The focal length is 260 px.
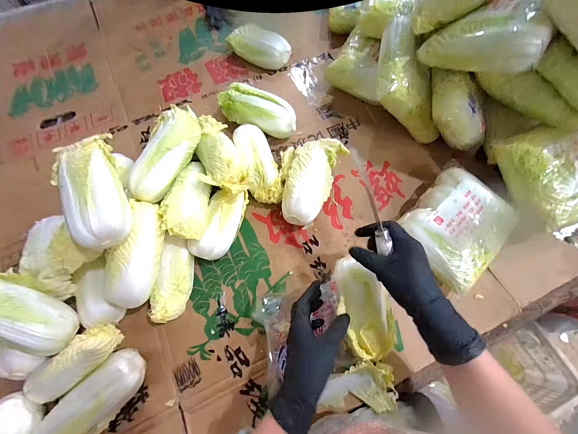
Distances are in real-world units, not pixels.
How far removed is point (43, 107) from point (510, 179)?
97.5 cm

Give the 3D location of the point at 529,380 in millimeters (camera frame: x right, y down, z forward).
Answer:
(923, 627, 1007)

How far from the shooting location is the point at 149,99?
23.72 inches

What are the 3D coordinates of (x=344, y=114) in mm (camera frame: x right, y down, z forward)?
(123, -227, 580)

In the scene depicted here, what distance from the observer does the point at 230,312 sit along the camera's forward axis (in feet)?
1.44

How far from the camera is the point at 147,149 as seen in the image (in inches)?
15.87

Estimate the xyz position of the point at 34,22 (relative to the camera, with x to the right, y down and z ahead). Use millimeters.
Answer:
(-647, -495, 667)

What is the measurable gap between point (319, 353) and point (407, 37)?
0.50 metres

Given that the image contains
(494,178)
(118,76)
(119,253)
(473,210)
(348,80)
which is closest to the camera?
(119,253)

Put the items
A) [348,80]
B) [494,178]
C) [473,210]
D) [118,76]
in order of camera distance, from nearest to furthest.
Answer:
[473,210] < [494,178] < [348,80] < [118,76]

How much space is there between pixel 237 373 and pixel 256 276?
150 mm

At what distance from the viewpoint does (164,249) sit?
1.366 ft

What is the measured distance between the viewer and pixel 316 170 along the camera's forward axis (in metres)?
0.45

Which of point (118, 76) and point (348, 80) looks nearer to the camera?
point (348, 80)

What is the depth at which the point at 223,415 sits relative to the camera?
15.33 inches

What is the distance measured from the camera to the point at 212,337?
1.397 feet

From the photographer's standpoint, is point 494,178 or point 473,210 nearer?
point 473,210

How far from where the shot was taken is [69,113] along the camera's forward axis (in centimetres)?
59.6

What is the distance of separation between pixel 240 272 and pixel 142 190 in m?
0.21

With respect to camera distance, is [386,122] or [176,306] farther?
[386,122]

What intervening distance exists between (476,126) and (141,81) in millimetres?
720

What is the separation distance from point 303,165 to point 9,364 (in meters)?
0.53

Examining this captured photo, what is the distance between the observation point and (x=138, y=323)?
1.438ft
